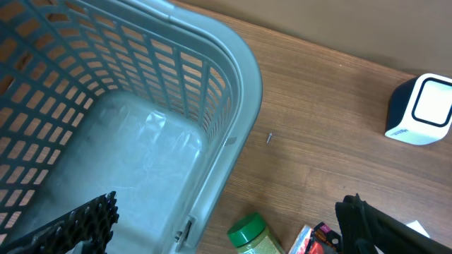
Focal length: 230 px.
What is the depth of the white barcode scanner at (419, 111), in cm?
46.0
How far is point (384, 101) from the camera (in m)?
0.504
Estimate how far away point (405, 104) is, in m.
0.437
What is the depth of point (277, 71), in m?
0.504
